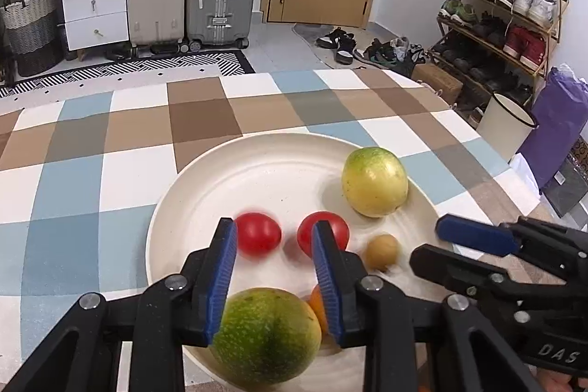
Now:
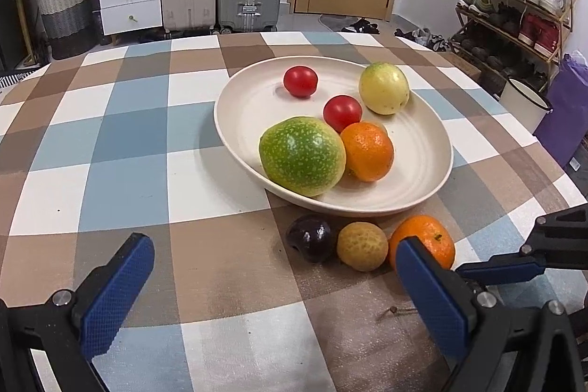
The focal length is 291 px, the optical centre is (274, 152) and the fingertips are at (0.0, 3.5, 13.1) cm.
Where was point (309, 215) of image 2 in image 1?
out of view
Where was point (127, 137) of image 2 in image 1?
[57, 257]
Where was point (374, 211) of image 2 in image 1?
out of view
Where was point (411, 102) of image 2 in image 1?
[408, 198]
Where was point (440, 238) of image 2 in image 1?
out of view
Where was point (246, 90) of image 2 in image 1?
[196, 191]
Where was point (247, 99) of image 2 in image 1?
[196, 204]
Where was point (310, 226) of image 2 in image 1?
out of view
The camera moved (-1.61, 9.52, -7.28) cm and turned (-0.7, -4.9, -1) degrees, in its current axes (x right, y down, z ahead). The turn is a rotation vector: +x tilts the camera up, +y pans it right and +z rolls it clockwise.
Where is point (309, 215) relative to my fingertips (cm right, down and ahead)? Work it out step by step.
Same point in image 1: out of view, so can't triangulate
Depth ≈ 18.3 cm
Right of the camera ≈ 2.3 cm
Down from the camera ≈ 4.1 cm
Offset = (right, down, depth) − fingertips = (2.3, 4.1, 18.3) − (0.0, 3.5, 13.1) = (2.3, 0.6, 5.2) cm
Would the fingertips close on that exact spot? no
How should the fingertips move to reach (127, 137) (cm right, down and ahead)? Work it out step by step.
Same point in image 1: (57, 257)
Lens distortion: too large to triangulate
Depth ≈ 25.7 cm
Right of the camera ≈ -14.2 cm
Down from the camera ≈ -1.4 cm
Offset = (right, down, depth) − fingertips = (-14.2, -1.4, 25.7) − (0.0, 3.5, 13.1) = (-14.2, -4.9, 12.6) cm
Would the fingertips close on that exact spot? no
